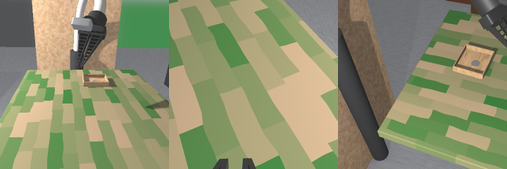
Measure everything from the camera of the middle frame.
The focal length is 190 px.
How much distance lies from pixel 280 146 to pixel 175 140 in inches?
4.77

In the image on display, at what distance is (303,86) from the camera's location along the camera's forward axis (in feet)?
0.890

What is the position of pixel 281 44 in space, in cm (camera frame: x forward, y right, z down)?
(31.8, 4.7, -6.7)

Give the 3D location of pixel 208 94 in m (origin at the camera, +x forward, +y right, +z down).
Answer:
(0.258, -0.060, 0.013)

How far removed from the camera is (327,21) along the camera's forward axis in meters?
1.667

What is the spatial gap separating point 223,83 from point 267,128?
8.8 cm

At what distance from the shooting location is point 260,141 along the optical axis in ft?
0.736

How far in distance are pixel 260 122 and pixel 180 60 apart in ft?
0.506

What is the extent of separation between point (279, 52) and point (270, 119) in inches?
4.57

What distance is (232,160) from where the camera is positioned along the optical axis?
211mm

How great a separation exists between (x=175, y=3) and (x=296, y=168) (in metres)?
0.356

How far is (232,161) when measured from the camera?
21.1 cm

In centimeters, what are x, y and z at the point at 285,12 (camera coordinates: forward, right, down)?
(36.6, 6.2, -13.7)

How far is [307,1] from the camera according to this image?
1.827 m

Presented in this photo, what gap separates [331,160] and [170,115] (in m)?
0.199

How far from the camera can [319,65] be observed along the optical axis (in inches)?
11.56

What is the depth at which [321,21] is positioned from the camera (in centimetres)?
166.4

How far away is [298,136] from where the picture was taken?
0.752 ft
